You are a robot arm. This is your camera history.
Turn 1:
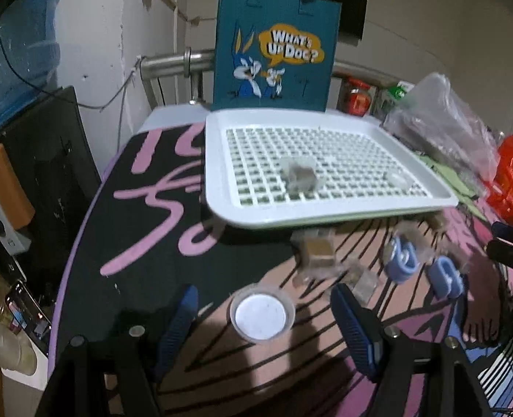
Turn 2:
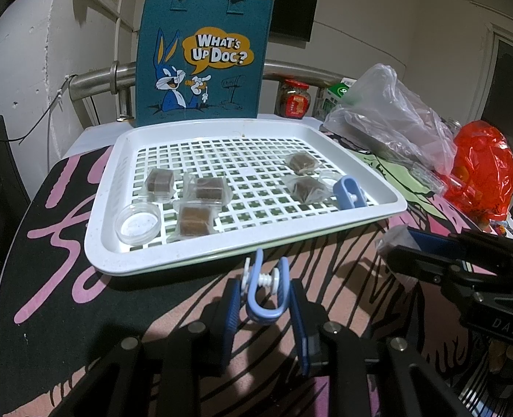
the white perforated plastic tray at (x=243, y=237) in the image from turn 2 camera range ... 14.3 cm.
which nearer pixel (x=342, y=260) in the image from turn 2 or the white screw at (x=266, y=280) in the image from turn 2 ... The white screw at (x=266, y=280) in the image from turn 2.
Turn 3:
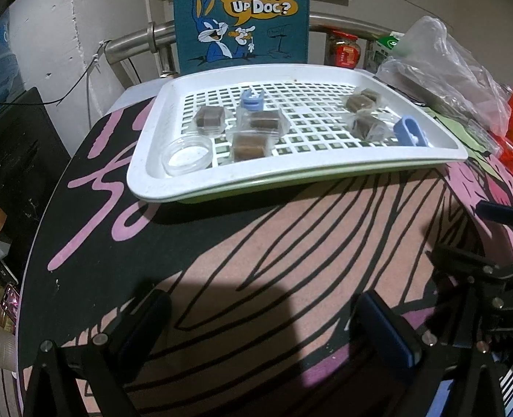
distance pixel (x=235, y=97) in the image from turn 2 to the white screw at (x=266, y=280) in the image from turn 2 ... 41.7 cm.
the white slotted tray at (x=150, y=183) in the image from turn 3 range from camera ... 12.0 cm.
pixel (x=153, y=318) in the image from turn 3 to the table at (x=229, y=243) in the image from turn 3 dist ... 6.6 cm.
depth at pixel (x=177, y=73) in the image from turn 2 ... 36.0 cm.
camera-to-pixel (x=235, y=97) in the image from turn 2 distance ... 43.0 cm.
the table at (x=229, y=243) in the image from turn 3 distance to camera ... 13.5 cm.
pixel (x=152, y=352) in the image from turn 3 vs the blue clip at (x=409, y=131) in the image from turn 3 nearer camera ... Pixel (x=152, y=352) in the image from turn 3.
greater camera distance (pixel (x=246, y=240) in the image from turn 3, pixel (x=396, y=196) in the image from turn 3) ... Pixel (x=396, y=196) in the image from turn 3.
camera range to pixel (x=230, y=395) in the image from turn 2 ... 9.4 cm.
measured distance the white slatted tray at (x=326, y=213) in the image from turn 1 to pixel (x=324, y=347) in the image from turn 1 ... 9.6 cm.
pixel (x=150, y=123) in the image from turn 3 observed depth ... 17.5 cm.
